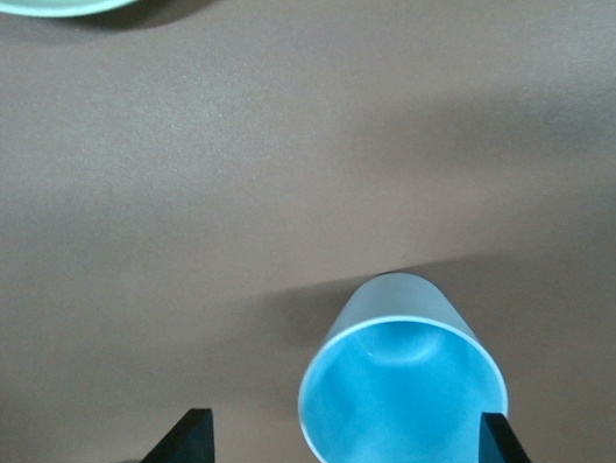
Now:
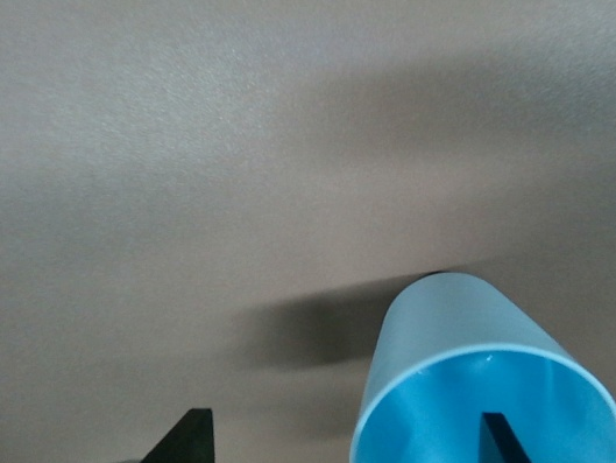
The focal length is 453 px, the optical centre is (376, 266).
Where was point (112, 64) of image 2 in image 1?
[129, 106]
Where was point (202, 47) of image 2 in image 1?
[199, 93]
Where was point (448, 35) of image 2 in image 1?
[392, 84]
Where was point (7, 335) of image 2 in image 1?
[36, 321]
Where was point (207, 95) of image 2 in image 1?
[203, 129]
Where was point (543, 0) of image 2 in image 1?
[465, 58]
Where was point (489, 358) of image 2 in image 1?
[435, 346]
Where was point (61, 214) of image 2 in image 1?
[84, 222]
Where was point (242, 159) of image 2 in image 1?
[230, 179]
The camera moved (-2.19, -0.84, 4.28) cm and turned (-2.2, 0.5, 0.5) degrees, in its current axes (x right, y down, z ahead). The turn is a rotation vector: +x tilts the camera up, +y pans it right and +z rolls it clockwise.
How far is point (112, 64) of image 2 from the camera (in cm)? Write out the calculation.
In image 1: (129, 106)
Lens distortion: small
Without the rotation = (129, 106) rotated by (2.2, -0.5, -0.5) degrees = (119, 88)
Parallax in y = 88 - 64 = 24 px
Pixels from centre = 88 - 266 = -178 px
Depth = (focal length × move down - pixels from centre × move ahead) / parallax = (453 × (-0.84) - (-178) × 4.28) / 24 = (-380.52 - (-761.84)) / 24 = 381.32 / 24 = 15.9 cm
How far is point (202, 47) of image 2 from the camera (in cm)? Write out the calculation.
In image 1: (199, 93)
Lens distortion: small
Without the rotation = (199, 93) rotated by (2.2, -0.5, -0.5) degrees = (190, 74)
Parallax in y = 74 - 47 = 27 px
Pixels from centre = 74 - 266 = -192 px
Depth = (focal length × move down - pixels from centre × move ahead) / parallax = (453 × (-0.84) - (-192) × 4.28) / 27 = (-380.52 - (-821.76)) / 27 = 441.24 / 27 = 16.3 cm
